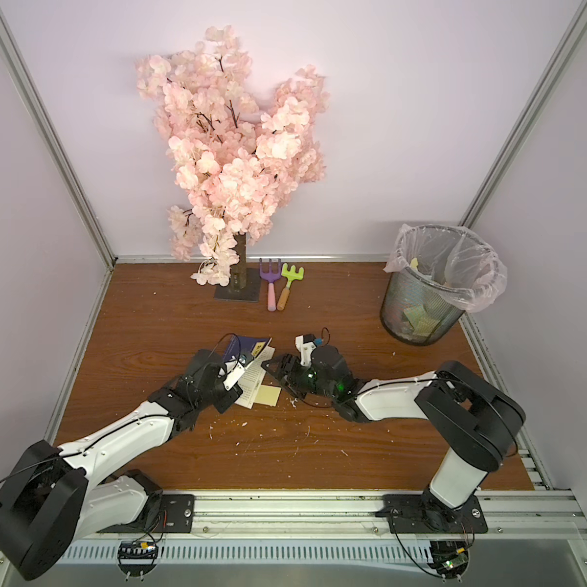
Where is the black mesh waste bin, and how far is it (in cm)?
(414, 310), 94.1 cm
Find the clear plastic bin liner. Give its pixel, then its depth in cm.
(457, 264), 94.9 cm
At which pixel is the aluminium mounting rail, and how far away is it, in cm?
(225, 530), 74.0 cm
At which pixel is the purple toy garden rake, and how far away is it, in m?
(270, 276), 1.185 m
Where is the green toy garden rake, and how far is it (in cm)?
(290, 276), 118.7 cm
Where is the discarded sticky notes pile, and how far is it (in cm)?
(423, 325), 91.7 cm
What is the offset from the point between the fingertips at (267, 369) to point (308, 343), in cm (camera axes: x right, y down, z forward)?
9.8, -7.0, -2.9
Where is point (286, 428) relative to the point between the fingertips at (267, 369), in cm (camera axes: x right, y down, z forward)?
4.5, 14.2, -2.2
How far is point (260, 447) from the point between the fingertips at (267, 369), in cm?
18.2
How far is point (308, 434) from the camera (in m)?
0.857
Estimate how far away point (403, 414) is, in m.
0.591
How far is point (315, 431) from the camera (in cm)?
86.1
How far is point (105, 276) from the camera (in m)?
1.270
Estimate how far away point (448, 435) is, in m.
0.495
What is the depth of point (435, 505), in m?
0.654
